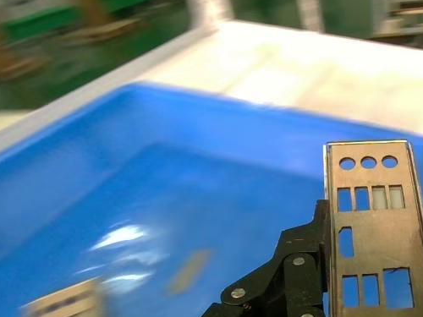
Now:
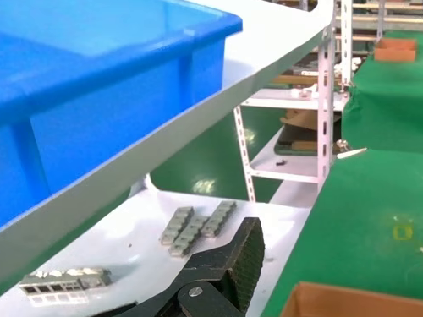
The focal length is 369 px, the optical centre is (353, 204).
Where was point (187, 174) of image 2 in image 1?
hidden
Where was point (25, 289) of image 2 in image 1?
hidden
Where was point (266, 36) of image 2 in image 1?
[422, 104]
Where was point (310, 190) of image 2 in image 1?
hidden
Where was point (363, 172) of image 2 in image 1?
out of view
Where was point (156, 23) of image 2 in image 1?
hidden
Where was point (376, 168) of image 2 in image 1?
out of view
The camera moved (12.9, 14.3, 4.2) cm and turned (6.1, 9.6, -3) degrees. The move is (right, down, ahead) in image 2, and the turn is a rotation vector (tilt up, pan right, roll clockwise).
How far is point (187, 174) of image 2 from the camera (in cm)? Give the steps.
Match in image 1: hidden, so can't triangulate
Estimated depth ≈ 226.9 cm
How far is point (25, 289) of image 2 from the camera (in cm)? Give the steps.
Match in image 1: hidden, so can't triangulate
Estimated depth ≈ 60.6 cm
